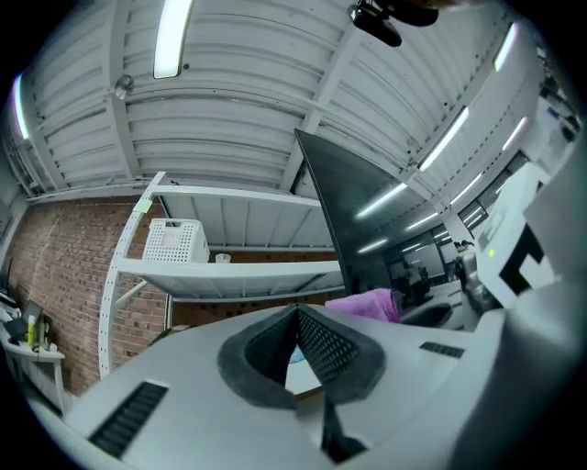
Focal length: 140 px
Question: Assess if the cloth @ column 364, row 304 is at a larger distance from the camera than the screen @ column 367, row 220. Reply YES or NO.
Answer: NO.

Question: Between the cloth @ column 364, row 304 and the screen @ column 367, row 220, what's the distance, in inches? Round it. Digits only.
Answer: 6

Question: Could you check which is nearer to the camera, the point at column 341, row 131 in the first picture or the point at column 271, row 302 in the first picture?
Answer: point at column 271, row 302 in the first picture

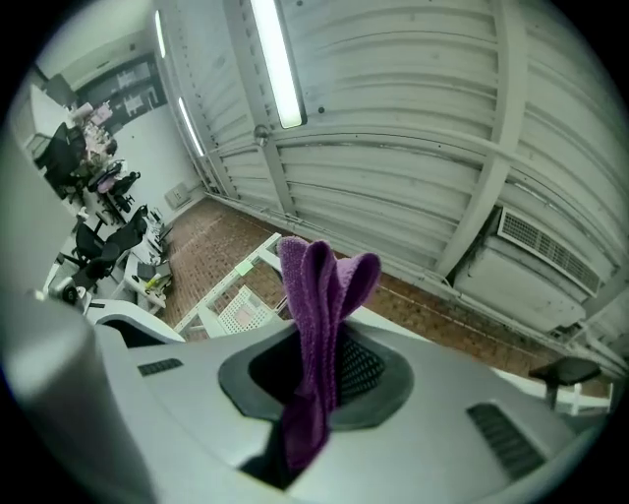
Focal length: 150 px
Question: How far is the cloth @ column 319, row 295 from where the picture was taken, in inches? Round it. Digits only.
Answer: 3

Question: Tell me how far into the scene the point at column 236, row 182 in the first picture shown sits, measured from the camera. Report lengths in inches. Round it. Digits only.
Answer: 67

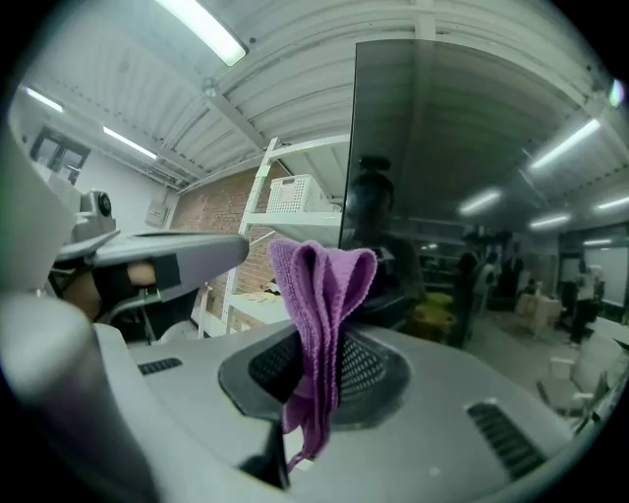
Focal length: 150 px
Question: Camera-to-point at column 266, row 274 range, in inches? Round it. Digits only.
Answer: 56

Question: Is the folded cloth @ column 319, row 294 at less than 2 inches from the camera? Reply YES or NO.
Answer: NO.

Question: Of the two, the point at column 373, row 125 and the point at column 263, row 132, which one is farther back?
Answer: point at column 263, row 132

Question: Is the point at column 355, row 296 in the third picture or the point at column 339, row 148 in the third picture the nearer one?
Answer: point at column 355, row 296 in the third picture

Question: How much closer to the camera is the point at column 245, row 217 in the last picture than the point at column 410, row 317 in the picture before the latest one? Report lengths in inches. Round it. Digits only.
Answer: 11

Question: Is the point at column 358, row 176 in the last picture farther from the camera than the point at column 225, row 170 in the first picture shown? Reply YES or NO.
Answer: NO.

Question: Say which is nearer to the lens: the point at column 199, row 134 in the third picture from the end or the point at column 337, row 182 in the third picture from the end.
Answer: point at column 337, row 182 in the third picture from the end

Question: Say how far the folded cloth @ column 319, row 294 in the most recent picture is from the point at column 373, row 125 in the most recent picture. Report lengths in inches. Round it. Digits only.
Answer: 6

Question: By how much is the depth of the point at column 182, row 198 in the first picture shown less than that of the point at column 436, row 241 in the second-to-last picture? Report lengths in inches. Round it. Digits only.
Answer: 19

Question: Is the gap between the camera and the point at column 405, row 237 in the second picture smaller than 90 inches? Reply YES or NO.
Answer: YES.

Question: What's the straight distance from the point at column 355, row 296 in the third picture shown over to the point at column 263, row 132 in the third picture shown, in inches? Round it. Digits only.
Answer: 94

